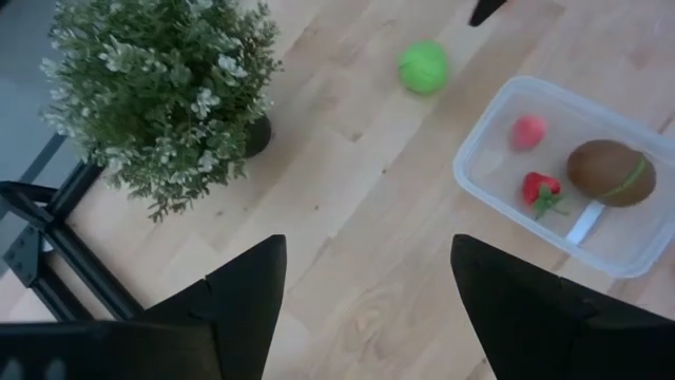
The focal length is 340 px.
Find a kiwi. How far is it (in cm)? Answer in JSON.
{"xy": [605, 173], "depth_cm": 28.8}
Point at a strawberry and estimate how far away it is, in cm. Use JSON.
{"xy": [541, 190], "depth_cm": 31.1}
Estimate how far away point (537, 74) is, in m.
0.356
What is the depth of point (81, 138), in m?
0.233
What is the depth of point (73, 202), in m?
0.440
